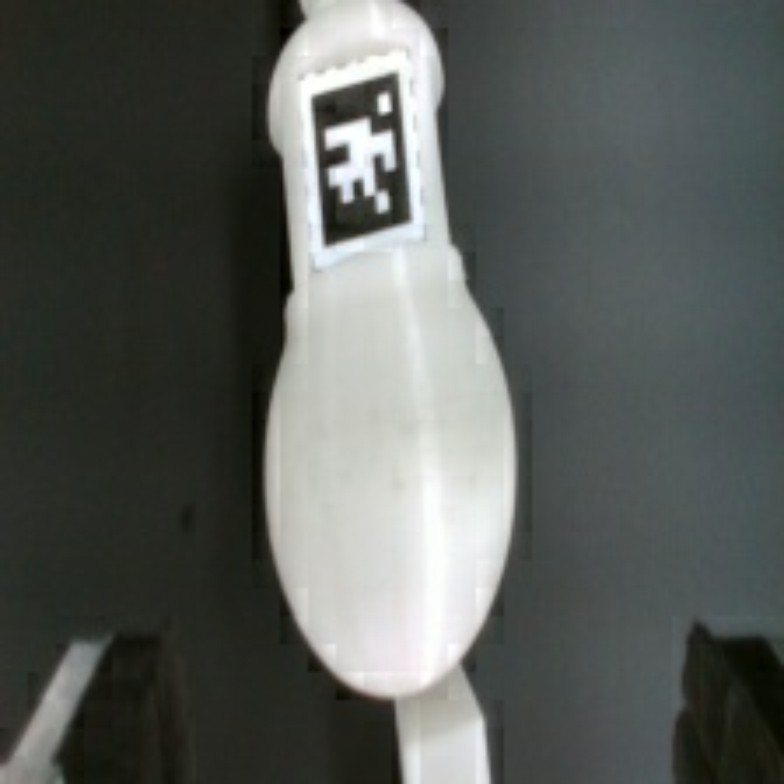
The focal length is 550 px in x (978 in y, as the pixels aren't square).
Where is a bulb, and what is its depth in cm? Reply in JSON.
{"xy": [390, 470], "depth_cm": 11.2}
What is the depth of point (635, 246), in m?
0.17
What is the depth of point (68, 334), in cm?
15.7
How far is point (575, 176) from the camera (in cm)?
17.2
